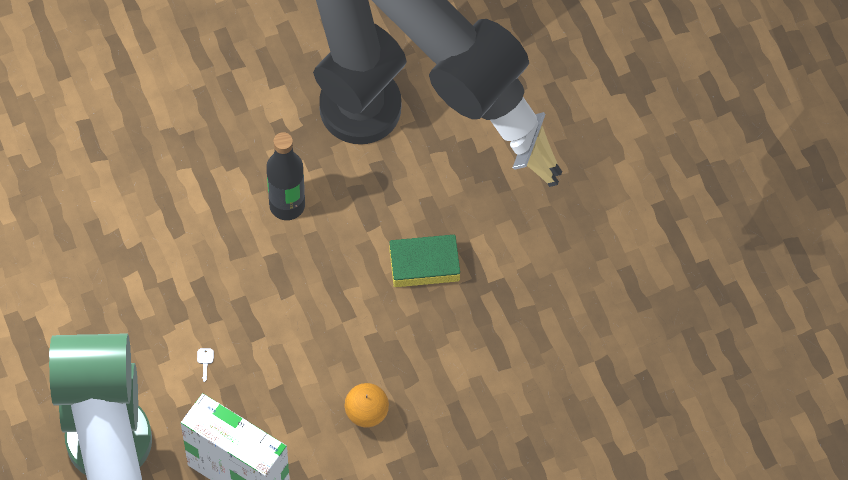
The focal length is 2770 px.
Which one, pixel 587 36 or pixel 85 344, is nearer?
pixel 85 344

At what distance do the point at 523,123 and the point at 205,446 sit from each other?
699 millimetres

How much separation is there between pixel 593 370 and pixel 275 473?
0.575m

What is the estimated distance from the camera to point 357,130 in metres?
4.643

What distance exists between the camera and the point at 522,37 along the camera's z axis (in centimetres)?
476.4

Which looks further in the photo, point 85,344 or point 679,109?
point 679,109

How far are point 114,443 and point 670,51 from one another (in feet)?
4.098

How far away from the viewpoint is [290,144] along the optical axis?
4.409m

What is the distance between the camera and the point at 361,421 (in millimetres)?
4410

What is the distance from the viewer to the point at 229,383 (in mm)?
4482

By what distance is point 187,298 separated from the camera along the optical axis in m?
4.545

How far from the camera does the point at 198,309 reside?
14.884ft

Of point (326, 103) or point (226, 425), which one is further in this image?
point (326, 103)

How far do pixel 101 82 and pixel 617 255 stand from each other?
3.037ft

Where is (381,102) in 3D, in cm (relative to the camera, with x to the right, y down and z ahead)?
(-7.1, -23.0, 464.1)

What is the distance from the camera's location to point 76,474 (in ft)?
14.472

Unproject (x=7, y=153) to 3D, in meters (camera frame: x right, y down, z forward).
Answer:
(-0.699, -0.145, 4.653)
